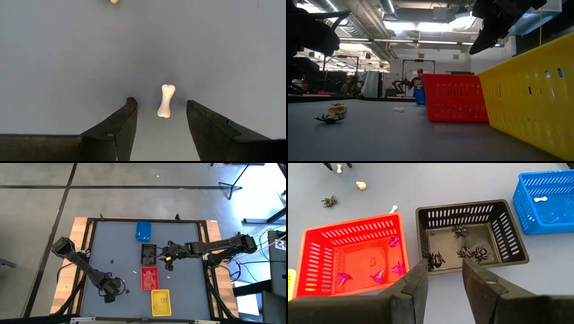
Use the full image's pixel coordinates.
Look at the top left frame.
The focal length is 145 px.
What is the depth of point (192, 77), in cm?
11.2
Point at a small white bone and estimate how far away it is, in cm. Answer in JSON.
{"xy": [165, 101], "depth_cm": 10.8}
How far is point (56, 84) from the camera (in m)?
0.102
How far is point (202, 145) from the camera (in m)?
0.078
